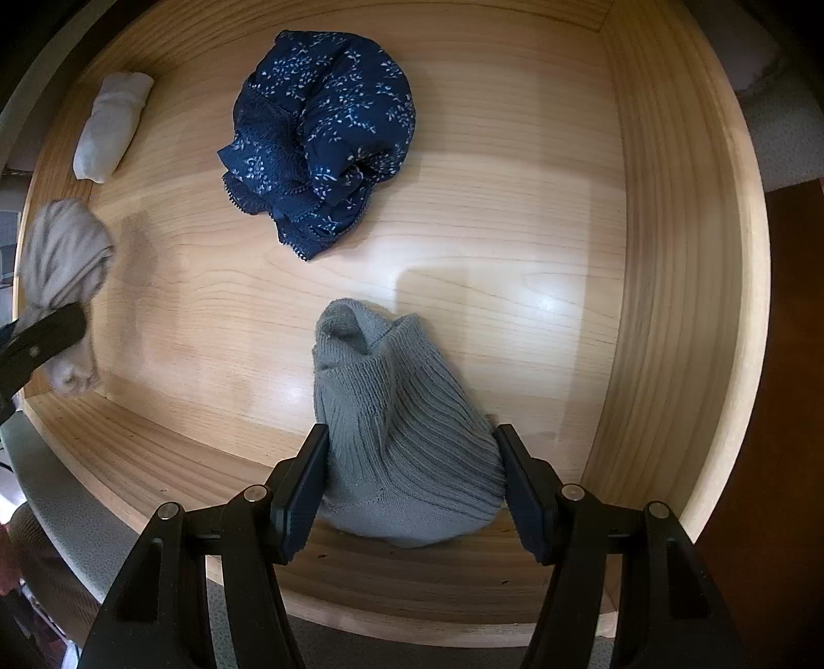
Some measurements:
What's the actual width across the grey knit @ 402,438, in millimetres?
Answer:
Approx. 53 millimetres
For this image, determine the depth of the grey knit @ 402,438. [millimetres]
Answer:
Approx. 95 millimetres
